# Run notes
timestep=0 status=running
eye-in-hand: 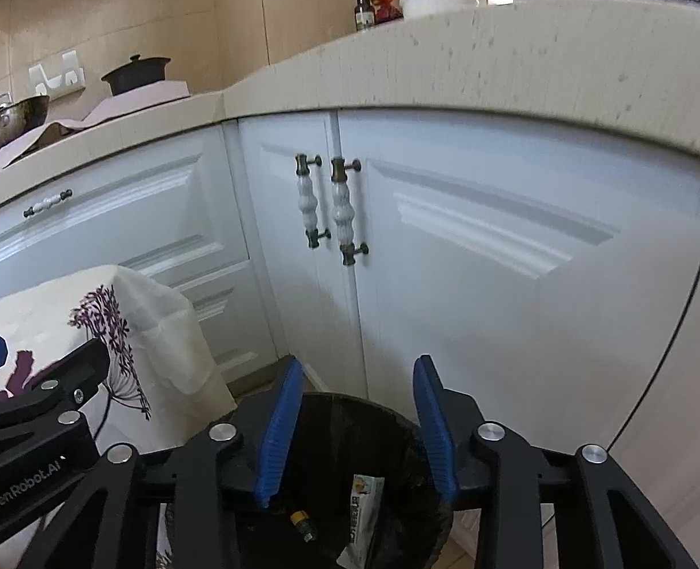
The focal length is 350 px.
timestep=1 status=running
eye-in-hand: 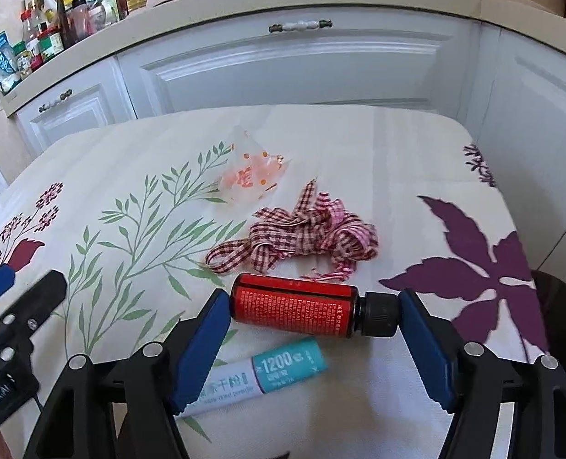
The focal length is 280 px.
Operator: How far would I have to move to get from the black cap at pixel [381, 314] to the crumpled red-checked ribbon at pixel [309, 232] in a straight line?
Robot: It's about 2.6 in.
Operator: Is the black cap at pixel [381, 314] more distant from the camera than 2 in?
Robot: yep
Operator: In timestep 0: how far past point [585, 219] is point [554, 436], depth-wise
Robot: By about 2.8 in.
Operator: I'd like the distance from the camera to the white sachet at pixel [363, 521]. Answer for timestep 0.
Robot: Maybe 13.8 in.
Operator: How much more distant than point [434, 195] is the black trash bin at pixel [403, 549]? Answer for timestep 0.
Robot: 2.3 in farther.
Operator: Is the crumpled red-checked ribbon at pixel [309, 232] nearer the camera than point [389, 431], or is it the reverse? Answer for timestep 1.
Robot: Pretty sure it's point [389, 431].
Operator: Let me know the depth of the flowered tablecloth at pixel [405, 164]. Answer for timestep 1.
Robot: It's roughly 8.6 in from the lens.
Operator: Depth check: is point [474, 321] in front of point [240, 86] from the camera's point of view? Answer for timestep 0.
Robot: yep
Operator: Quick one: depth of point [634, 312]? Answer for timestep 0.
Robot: About 6.1 in.
